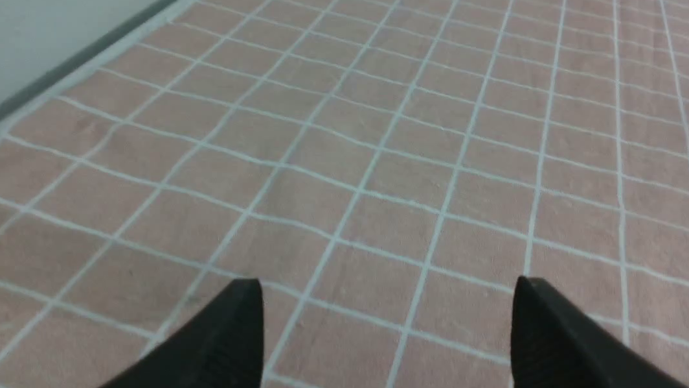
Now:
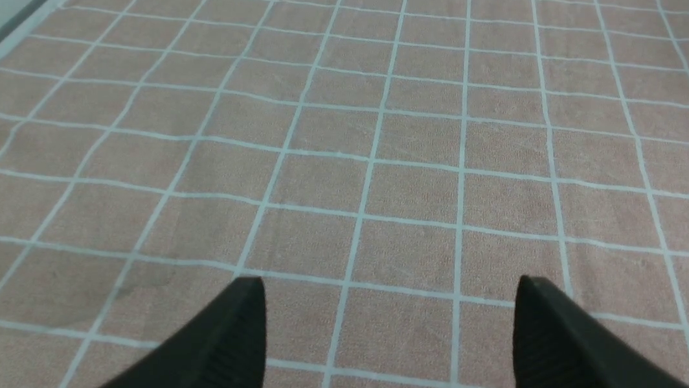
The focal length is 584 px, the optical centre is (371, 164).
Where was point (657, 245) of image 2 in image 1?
out of view
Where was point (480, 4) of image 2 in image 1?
[564, 79]
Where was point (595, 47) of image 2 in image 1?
[675, 139]
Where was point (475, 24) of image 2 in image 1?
[558, 98]
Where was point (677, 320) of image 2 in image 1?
out of view
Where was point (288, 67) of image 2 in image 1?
[371, 111]
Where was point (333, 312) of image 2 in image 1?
[391, 357]
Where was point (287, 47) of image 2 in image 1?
[372, 92]
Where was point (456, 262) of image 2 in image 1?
hidden
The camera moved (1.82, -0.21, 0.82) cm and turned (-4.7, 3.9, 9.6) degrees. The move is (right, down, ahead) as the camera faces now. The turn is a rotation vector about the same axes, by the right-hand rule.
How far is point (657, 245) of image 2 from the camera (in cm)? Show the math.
Same point in image 1: out of view, so can't triangulate
Depth by eye ≈ 27.3 cm
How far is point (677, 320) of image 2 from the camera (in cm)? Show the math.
Same point in image 1: out of view, so can't triangulate
Depth by eye ≈ 24.4 cm
